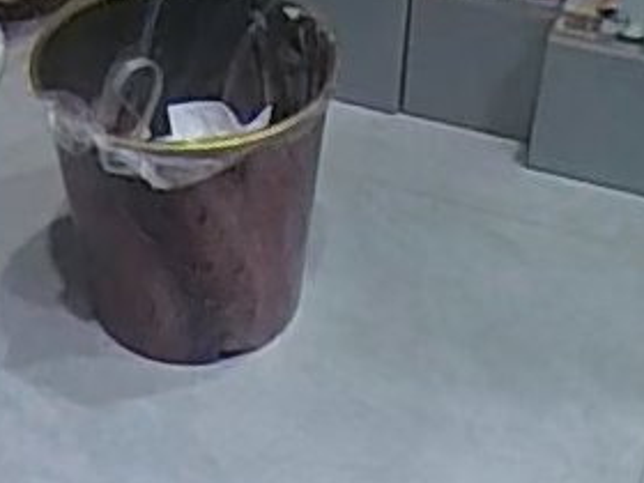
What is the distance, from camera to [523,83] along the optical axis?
1.34m

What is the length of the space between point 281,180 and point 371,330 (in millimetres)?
230

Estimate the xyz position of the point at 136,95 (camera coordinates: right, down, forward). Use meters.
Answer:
(-0.170, -0.133, 1.184)

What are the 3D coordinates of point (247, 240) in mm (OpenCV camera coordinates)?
(-61, -1, 1041)

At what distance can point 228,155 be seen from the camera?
3.195 ft

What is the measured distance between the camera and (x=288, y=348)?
1168 millimetres

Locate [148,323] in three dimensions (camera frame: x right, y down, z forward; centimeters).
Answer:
(-15.5, 7.3, 114.3)

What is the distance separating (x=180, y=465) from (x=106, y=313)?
17.4 cm

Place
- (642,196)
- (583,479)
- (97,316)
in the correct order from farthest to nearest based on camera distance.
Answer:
1. (642,196)
2. (97,316)
3. (583,479)

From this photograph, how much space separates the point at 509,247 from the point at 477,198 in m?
0.09

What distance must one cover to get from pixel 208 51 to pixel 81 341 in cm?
28.8

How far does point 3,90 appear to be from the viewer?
1.44m

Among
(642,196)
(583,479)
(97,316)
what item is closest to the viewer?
(583,479)

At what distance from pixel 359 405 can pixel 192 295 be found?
17.8 cm

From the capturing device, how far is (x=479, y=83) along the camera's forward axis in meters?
1.36

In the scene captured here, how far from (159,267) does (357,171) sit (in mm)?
371

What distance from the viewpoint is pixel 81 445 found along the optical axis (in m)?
1.07

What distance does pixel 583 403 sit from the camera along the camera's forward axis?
44.16 inches

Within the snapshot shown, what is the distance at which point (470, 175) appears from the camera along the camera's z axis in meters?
1.39

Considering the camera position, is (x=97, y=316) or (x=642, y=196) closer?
(x=97, y=316)

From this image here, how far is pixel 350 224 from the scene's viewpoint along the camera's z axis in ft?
4.34

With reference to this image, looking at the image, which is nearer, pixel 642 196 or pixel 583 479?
pixel 583 479
